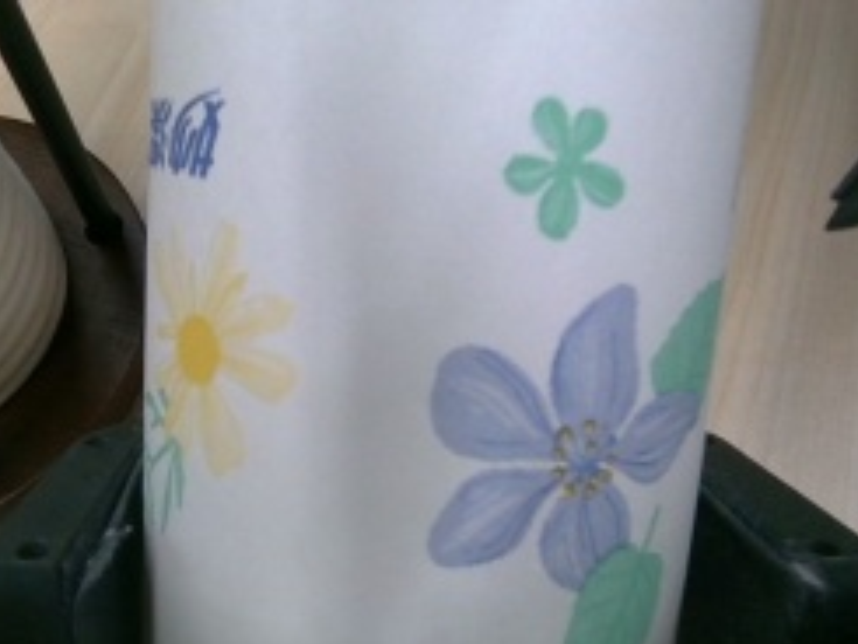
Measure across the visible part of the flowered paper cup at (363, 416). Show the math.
Physical size ≈ 4.6 cm
Opposite edges: (145, 411), (702, 425)
Size in pixels = √((702 - 145)² + (425 - 411)²) = 557 px
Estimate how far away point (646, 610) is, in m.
0.062
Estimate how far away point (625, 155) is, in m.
0.049
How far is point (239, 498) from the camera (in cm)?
5.7
